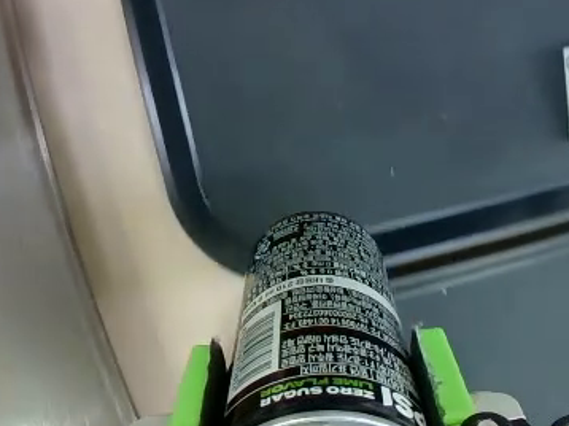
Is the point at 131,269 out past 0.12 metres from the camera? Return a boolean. True
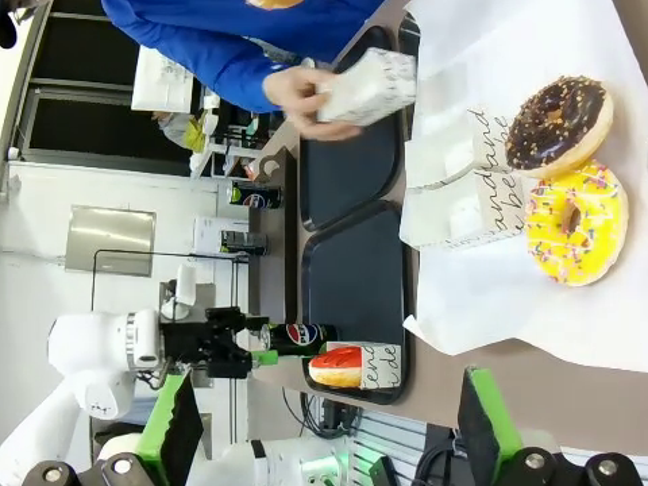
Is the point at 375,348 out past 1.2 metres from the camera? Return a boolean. False
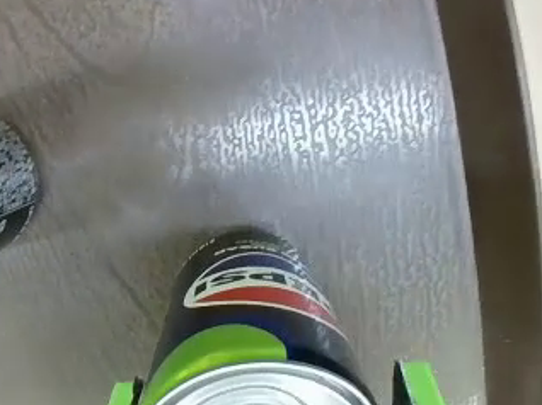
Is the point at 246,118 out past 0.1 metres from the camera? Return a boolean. True
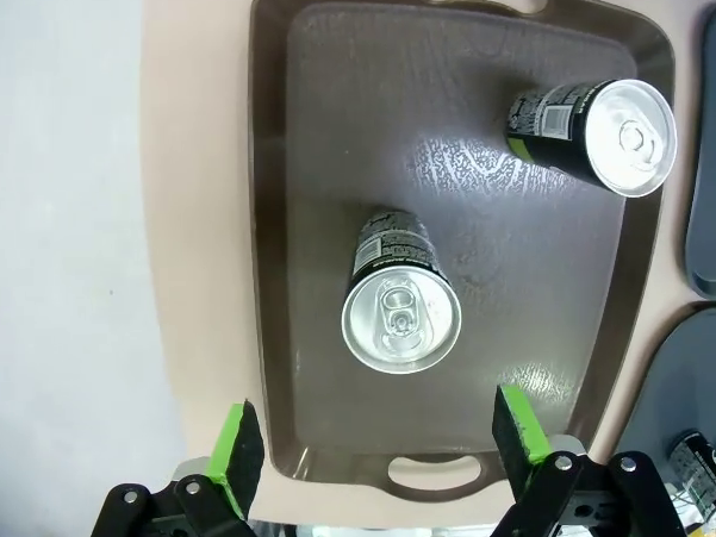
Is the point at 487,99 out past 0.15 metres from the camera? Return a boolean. True
